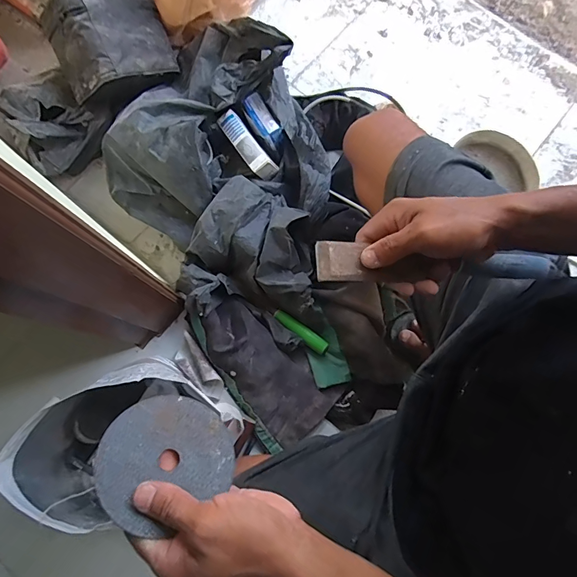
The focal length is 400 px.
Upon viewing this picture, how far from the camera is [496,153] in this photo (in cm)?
78.1

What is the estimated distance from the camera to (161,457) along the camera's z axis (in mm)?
311

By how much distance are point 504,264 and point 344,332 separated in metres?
0.311

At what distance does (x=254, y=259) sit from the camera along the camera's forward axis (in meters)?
0.663

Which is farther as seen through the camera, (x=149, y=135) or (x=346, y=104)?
(x=346, y=104)

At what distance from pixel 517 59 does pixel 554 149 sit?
22.9 centimetres

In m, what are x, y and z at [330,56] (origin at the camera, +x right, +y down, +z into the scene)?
(0.093, -0.517, 0.885)

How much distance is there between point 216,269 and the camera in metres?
0.706

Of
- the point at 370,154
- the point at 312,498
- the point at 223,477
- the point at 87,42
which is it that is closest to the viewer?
the point at 223,477

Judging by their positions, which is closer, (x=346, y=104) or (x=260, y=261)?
(x=260, y=261)

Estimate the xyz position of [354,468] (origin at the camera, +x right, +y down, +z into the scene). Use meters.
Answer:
(0.081, 0.222, 0.488)

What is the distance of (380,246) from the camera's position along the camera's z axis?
35.5 cm

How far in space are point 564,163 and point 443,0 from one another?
0.469 metres

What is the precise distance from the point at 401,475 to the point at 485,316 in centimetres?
20.3

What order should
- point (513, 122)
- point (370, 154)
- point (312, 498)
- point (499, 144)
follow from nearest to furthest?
point (312, 498) < point (370, 154) < point (499, 144) < point (513, 122)

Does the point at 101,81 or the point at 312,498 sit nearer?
the point at 312,498

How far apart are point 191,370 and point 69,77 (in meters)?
0.558

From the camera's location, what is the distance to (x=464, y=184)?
1.667 feet

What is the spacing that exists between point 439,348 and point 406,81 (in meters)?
0.657

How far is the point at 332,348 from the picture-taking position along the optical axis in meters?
0.705

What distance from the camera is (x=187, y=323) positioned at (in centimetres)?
69.8

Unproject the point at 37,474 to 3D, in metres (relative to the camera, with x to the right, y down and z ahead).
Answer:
(-0.310, 0.230, 0.491)

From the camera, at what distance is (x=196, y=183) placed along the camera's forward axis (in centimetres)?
67.8
